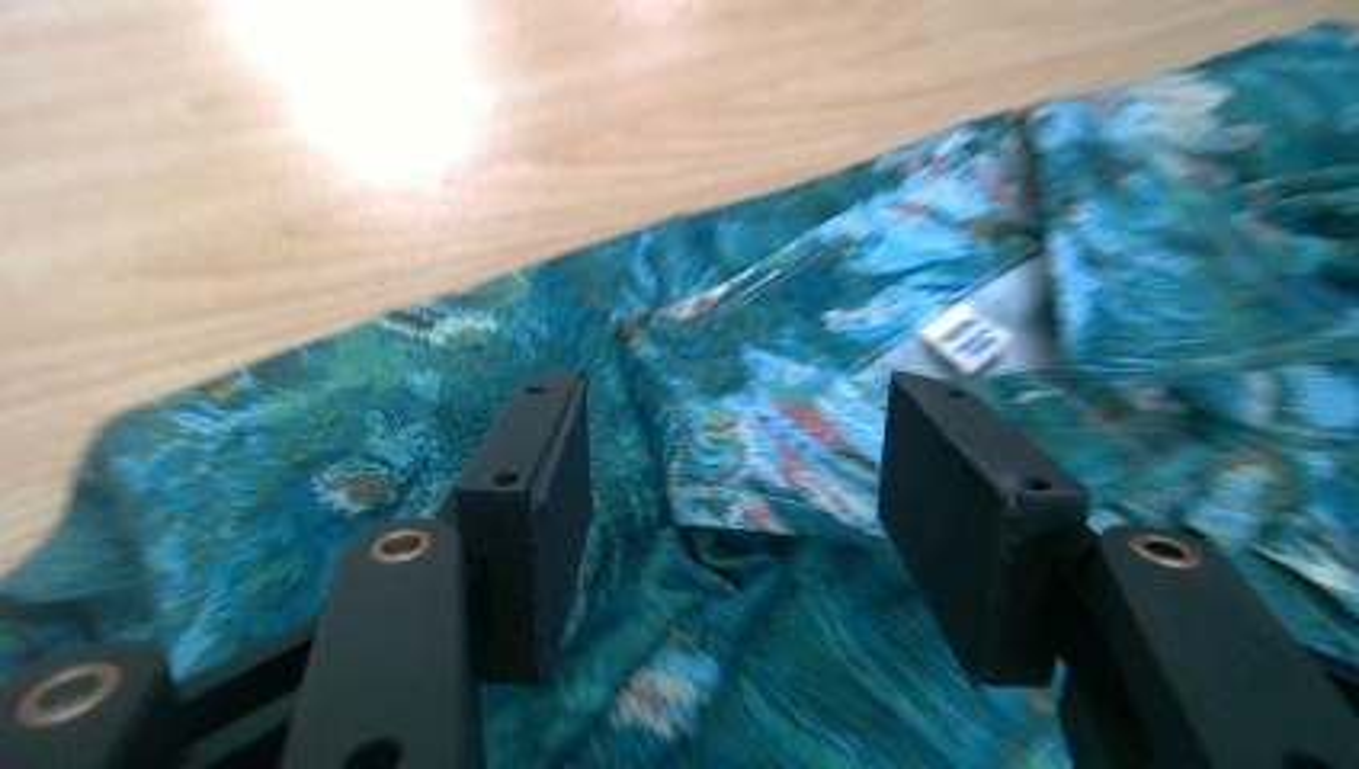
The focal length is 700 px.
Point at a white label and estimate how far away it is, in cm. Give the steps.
Position in the image: (959, 334)
Opposite edges: (940, 315), (994, 360)
Apparent size = √((994 - 940)² + (360 - 315)²) = 70 px
Actual size ≈ 1.6 cm
Distance from the camera = focal length × actual size / apparent size = 700 × 1.6 / 70 = 16.0 cm
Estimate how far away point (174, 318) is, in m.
0.146
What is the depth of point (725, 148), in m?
0.202
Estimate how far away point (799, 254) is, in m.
0.156
